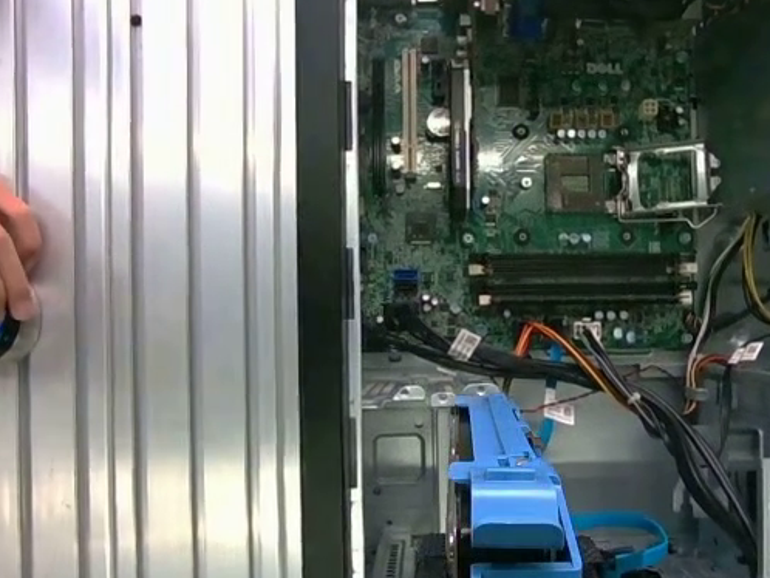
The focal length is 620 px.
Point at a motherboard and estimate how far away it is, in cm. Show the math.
Location: (503, 127)
Opposite edges: (520, 324), (536, 22)
Size in the image = √((536 - 520)² + (324 - 22)²) = 302 px
Real size ≈ 21.3 cm
Distance = focal length × real size / size in the image = 620 × 21.3 / 302 = 43.7 cm
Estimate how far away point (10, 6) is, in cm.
43.8
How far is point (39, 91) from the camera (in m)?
0.44
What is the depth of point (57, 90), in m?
0.44
